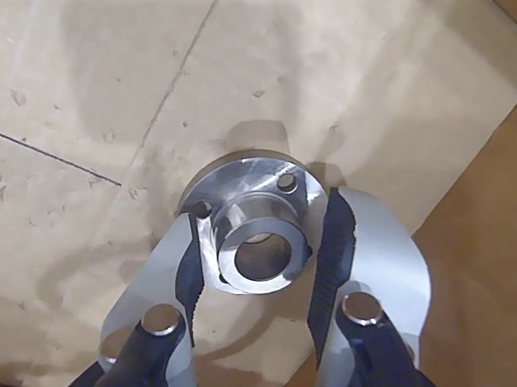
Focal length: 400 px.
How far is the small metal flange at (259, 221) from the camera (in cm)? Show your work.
Real size: about 4.8 cm
Opposite edges: (235, 153), (283, 287)
Size in the image = sqrt((283 - 235)^2 + (287 - 153)^2) = 142 px
Depth = focal length * real size / size in the image = 400 * 4.8 / 142 = 13.5 cm
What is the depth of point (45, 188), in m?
0.129
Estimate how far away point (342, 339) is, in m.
0.082
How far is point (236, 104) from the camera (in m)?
0.127
